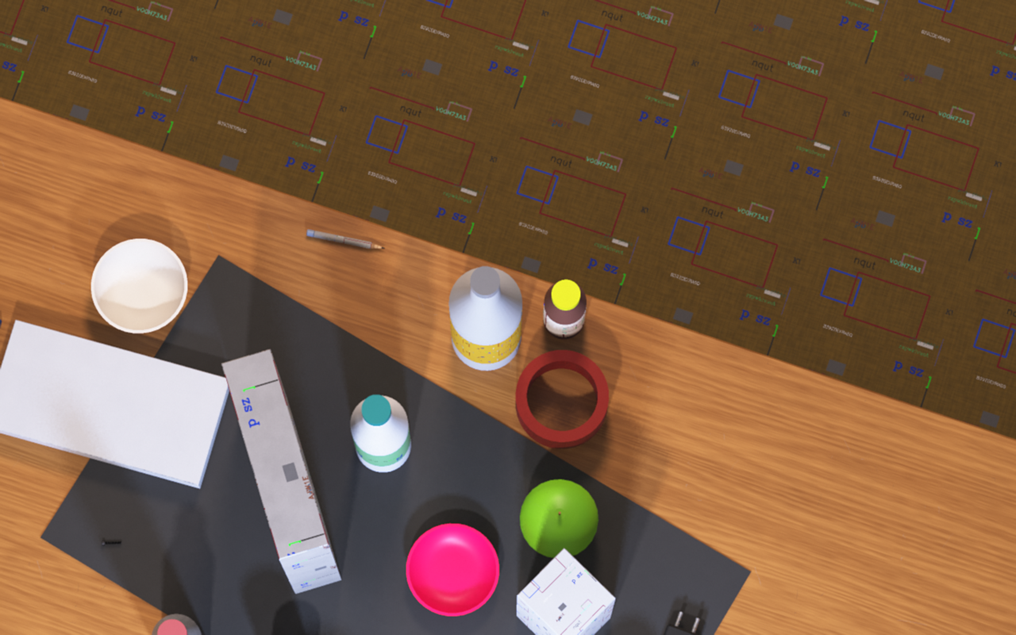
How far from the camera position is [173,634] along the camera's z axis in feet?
12.453

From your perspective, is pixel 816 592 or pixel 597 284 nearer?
pixel 816 592

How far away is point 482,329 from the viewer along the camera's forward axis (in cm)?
381.3

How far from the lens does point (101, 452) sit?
3966mm

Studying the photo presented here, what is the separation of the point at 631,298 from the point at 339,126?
1.491 ft

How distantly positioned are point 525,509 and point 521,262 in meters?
1.041

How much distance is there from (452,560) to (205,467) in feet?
0.932

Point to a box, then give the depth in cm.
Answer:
[564, 600], 377.3 cm

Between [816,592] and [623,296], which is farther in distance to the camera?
[623,296]

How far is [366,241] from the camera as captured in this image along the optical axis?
4.031 m

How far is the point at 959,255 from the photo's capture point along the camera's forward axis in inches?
194.01

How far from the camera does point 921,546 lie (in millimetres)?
3975

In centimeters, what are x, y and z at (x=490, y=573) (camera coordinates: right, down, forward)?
(-1.8, 27.3, 395.4)

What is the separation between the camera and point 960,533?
397.8 centimetres

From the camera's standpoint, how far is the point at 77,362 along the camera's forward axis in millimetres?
3984

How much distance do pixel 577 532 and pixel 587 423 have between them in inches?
4.83

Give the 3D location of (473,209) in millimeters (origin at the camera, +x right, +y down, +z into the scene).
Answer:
(-46, -143, 4939)
